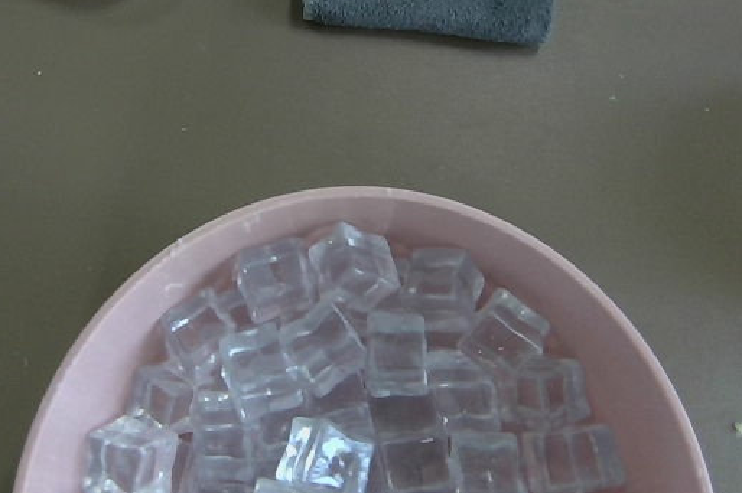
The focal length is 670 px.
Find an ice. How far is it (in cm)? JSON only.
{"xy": [130, 453], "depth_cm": 21.9}
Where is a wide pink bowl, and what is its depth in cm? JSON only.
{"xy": [669, 490], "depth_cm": 20.2}
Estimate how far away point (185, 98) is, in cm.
32.2
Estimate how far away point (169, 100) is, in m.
0.32
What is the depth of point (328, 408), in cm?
23.1
